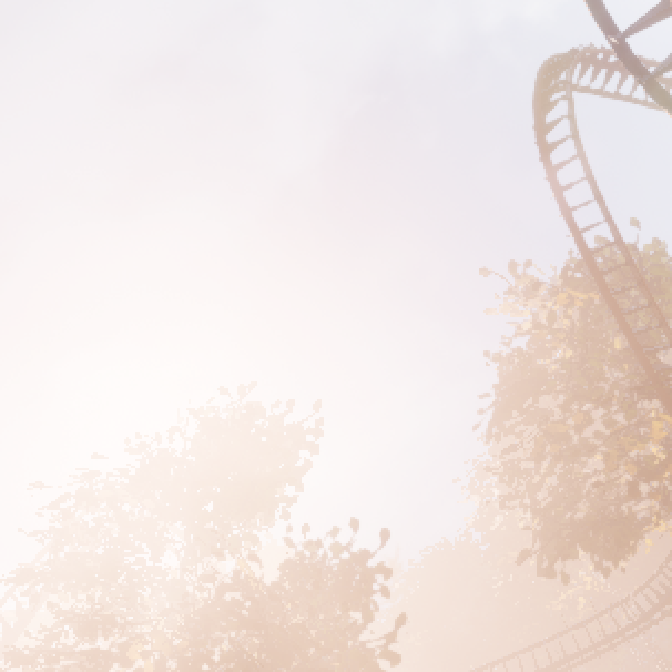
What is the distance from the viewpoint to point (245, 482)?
25.0 meters

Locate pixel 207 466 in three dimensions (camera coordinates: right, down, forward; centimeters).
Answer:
(-374, 386, 2415)

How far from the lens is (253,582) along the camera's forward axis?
21348 mm

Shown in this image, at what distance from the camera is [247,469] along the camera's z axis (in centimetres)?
2533

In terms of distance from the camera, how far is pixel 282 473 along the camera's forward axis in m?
25.3

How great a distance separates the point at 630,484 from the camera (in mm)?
27594

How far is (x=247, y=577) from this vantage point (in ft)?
66.8

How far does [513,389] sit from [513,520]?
1651 inches

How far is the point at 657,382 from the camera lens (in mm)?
25330

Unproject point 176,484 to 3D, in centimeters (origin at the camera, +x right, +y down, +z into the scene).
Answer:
(-445, 417, 2317)

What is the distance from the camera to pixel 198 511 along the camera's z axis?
944 inches

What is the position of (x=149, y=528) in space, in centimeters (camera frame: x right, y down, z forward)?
(-527, 552, 2378)

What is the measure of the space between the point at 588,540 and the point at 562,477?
3.89 meters

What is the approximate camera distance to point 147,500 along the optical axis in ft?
79.6
